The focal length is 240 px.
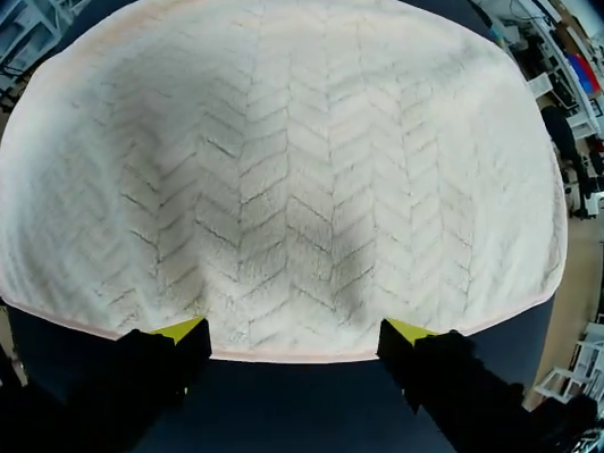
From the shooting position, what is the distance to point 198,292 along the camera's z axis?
0.394ft

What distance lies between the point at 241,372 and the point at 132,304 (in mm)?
81

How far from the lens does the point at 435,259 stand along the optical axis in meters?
0.135

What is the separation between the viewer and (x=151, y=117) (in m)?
0.129

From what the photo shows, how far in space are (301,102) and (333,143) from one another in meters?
0.034

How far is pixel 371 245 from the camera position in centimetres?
13.1

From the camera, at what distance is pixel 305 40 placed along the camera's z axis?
0.142 meters

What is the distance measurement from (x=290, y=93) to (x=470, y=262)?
16.8 cm

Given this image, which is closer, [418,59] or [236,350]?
[236,350]

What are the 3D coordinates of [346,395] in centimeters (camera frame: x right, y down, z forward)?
(3.1, 11.3, 12.9)

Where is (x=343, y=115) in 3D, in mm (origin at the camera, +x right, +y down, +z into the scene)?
(26, -70, 138)

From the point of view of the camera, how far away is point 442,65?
0.151 m

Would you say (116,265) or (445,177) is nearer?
(116,265)

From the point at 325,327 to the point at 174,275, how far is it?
9.0 centimetres

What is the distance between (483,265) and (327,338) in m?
0.127

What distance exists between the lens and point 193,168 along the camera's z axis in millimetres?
128

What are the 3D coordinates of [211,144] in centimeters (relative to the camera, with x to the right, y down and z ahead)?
(-5.3, -4.9, 13.0)

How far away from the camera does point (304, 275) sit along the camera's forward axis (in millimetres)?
126

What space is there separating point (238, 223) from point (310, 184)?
45 mm

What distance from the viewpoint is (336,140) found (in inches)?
5.35
